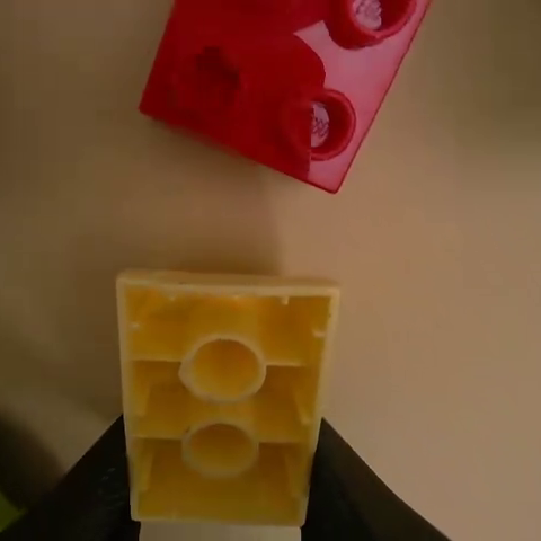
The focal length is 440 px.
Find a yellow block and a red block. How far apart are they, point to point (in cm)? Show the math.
Yellow block: at (227, 409), depth ≈ 7.7 cm
Red block: at (282, 86), depth ≈ 6.2 cm
Offset in the image plane ≈ 5.1 cm
Depth offset = 7.7 - 6.2 = 1.5 cm
Total distance = √(offset in the image plane² + depth offset²) = √(5.1² + 1.5²) = 5.3 cm
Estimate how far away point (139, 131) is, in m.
0.08
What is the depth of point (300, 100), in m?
0.06
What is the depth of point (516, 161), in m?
0.08
